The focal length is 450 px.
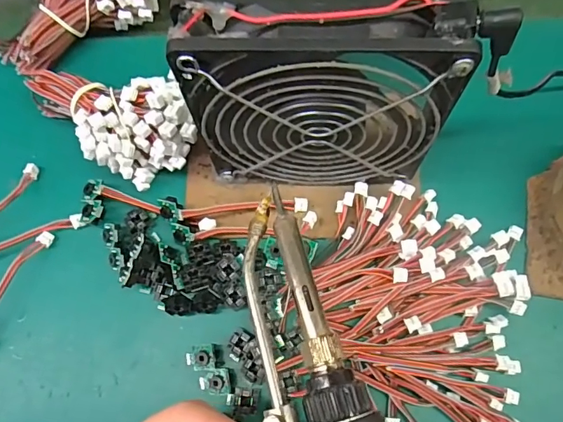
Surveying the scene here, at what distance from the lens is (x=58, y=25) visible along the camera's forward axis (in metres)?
0.31

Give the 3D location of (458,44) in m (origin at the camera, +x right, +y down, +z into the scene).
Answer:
(0.065, -0.060, 0.172)

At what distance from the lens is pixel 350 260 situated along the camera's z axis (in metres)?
0.26

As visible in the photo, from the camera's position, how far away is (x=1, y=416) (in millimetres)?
254

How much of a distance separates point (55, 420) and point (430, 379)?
21.4cm

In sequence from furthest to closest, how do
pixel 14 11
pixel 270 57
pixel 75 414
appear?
pixel 14 11, pixel 75 414, pixel 270 57

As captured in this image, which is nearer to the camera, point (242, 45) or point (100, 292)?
point (242, 45)

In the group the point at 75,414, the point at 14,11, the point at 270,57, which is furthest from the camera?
the point at 14,11

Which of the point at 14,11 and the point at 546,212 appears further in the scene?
the point at 14,11

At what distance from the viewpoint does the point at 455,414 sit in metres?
0.23

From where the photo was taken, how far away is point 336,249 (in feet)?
0.87

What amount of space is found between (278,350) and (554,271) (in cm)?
16.8

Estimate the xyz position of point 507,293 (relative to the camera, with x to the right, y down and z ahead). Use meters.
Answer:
(0.123, 0.046, 0.240)

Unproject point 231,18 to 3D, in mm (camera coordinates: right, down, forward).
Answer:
(-19, -73, 185)

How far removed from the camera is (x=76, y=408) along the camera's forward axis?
25.1cm

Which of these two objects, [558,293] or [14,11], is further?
[14,11]

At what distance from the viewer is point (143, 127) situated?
10.39 inches

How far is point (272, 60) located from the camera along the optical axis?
0.18 meters

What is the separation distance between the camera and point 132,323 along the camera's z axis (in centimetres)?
26.4

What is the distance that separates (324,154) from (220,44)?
8.8 centimetres

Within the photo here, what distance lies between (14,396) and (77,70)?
0.22 m

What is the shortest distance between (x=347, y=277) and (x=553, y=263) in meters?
0.12
